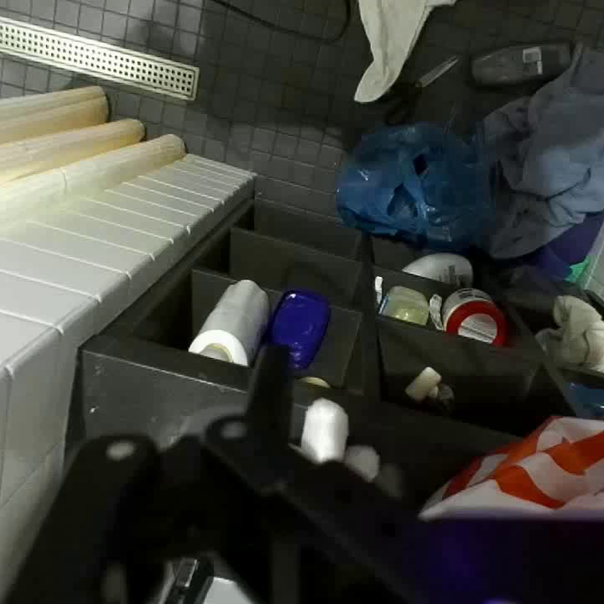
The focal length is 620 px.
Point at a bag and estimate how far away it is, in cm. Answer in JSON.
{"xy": [413, 179], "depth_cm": 122.0}
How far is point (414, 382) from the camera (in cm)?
86.6
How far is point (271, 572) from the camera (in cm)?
9.9
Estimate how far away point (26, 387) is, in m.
0.45
